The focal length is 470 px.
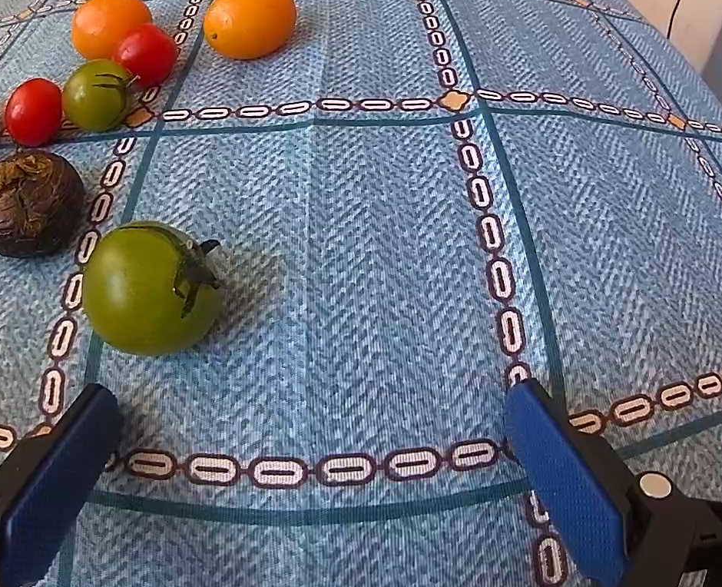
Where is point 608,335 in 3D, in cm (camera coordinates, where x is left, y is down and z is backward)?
(-7.1, 1.3, -12.3)

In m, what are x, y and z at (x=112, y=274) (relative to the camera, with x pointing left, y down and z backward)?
(0.055, -0.003, -0.095)

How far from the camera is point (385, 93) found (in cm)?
17.9

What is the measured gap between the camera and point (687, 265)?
138 millimetres

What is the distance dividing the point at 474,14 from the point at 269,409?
225 mm

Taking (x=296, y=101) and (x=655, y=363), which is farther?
(x=296, y=101)

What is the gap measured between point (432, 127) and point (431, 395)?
0.335 ft

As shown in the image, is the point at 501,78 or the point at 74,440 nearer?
the point at 74,440

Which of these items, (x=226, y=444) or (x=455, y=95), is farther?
(x=455, y=95)

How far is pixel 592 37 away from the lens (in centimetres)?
22.9

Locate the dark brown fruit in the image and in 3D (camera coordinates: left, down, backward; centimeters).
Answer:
[28,202], at (10.0, -2.6, -11.5)

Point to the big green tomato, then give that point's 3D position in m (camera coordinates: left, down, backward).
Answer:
(151, 287), at (0.045, -0.001, -0.096)

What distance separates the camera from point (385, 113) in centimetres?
17.2

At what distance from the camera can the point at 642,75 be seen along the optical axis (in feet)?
0.695

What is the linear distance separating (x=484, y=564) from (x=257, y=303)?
9.0 centimetres

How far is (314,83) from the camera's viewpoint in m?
0.178

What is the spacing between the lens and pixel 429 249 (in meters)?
0.140

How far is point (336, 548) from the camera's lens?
0.096 m

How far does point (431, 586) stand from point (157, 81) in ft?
0.668
